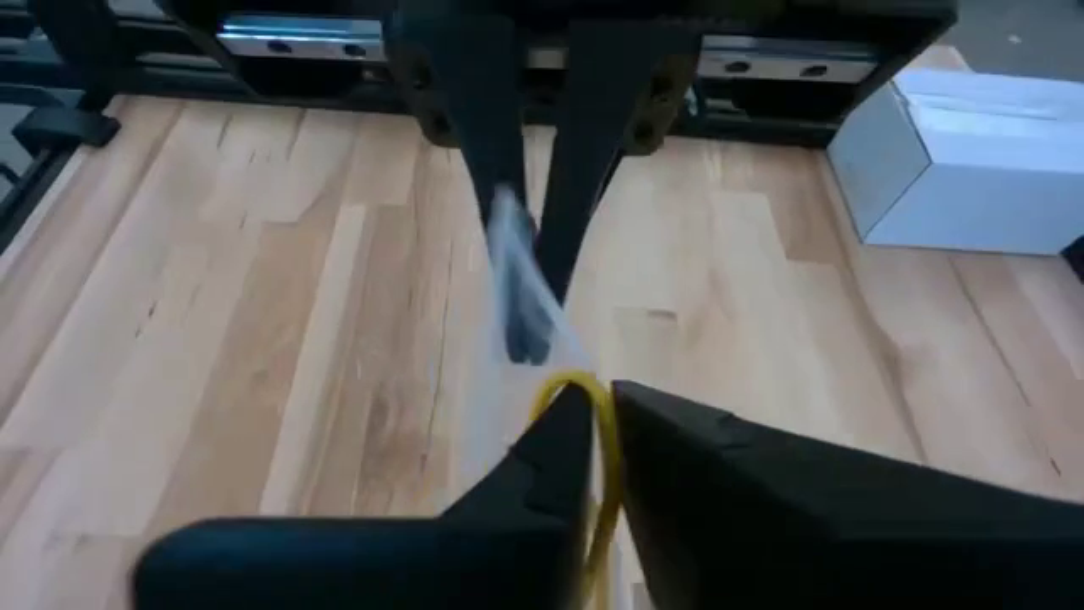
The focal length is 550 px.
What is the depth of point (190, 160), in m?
0.378
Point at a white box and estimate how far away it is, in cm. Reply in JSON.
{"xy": [957, 149], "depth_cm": 34.3}
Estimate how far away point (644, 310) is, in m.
0.346
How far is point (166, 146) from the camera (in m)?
0.383
